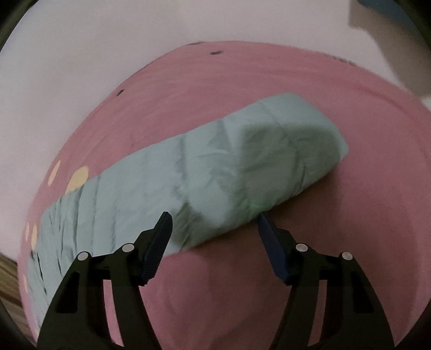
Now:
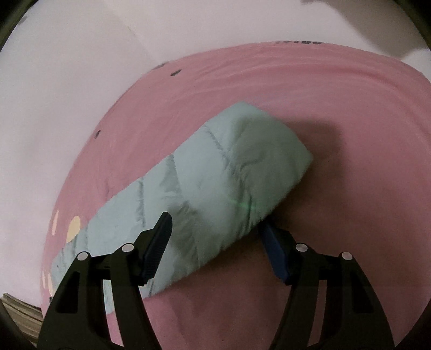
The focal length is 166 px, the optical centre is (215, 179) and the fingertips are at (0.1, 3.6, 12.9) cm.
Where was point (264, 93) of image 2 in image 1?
[306, 92]
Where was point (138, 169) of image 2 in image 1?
[170, 128]
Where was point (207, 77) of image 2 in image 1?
[250, 64]
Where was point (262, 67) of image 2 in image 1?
[305, 70]
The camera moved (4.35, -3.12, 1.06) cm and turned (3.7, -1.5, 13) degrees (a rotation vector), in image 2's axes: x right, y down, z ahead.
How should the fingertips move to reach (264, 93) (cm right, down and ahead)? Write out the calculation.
Same point in image 1: (306, 92)
Lens distortion: too large to triangulate
Depth by eye ≈ 19.1 cm
Right of the camera ≈ 6.5 cm
Down from the camera ≈ -11.3 cm
From the fingertips = (right, down, depth) − fingertips = (6.5, -11.3, 19.1) − (0.1, 3.6, 12.9) = (6.4, -14.9, 6.2) cm
Is that point where the fingertips would close? no
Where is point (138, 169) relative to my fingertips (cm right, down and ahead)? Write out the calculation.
Same point in image 1: (170, 128)
Lens distortion: too large to triangulate
Depth by eye ≈ 22.3 cm
Right of the camera ≈ -11.1 cm
Down from the camera ≈ -1.4 cm
From the fingertips = (right, down, depth) − fingertips = (-11.1, -1.4, 22.3) − (0.1, 3.6, 12.9) = (-11.2, -5.0, 9.4) cm
Is that point where the fingertips would close? no
